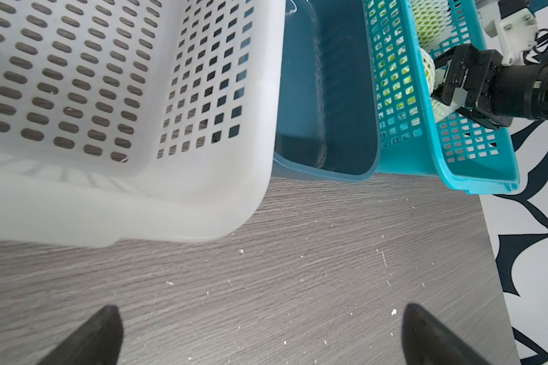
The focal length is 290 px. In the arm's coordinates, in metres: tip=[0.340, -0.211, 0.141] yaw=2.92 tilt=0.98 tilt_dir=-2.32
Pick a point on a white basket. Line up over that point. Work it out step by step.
White basket: at (60, 51)
Spot straight below the gripper: (144, 294)
Gap right in the image ≈ -0.072 m
Gap up in the image ≈ 0.139 m
Image right, in the arm's axes = (cos(yaw), sin(yaw)) = (cos(2.92), sin(2.92)) = (-0.976, 0.220)
Image up, in the arm's axes = (-sin(yaw), cos(yaw)) = (-0.220, -0.976)
Move = gap right × image right + gap up × image up = -0.072 × (-0.976, 0.220) + 0.139 × (-0.220, -0.976) = (0.040, -0.152) m
New position = tip + move = (0.340, -0.211) + (0.040, -0.152) = (0.380, -0.363) m
Distance to move = √(0.040² + (-0.152)²) = 0.157 m
Lined up to begin with (within 0.02 m)? 0.157 ≥ 0.02, so no
